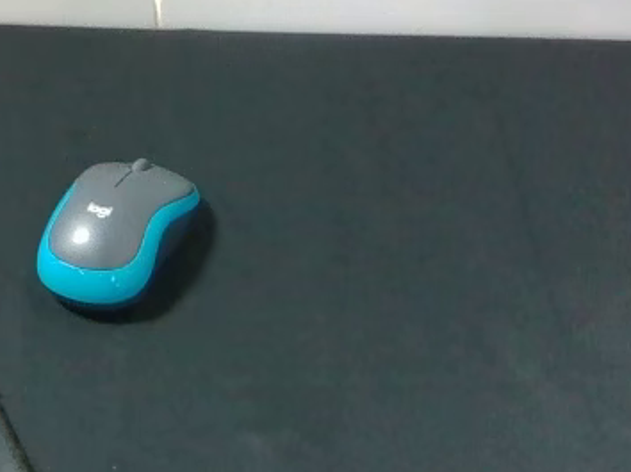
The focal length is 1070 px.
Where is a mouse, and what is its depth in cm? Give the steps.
Location: (116, 221)
Edge pixels: (59, 205), (163, 259)
Span in pixels = √((163 - 59)² + (259 - 205)²) = 117 px
Real span ≈ 5.5 cm
Distance from the camera = focal length × real span / span in pixels = 1070 × 5.5 / 117 = 50.3 cm
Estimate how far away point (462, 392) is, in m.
0.470
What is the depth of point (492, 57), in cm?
63.6
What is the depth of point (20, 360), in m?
0.488
